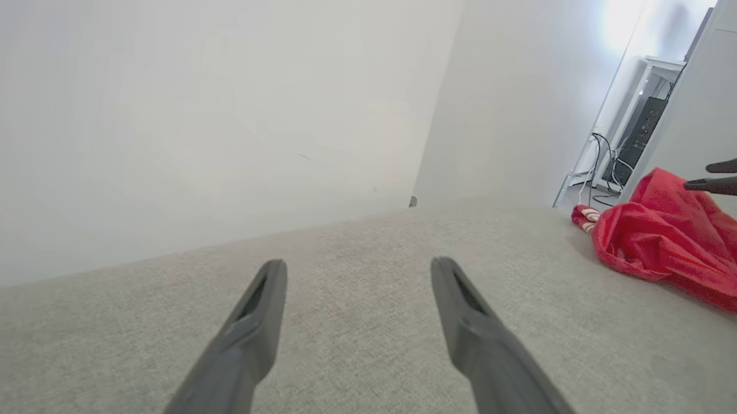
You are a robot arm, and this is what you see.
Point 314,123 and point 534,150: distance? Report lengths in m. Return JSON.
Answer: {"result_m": 0.937}
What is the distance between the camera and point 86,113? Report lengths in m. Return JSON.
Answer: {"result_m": 0.310}
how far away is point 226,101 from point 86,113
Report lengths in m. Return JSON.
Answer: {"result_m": 0.128}
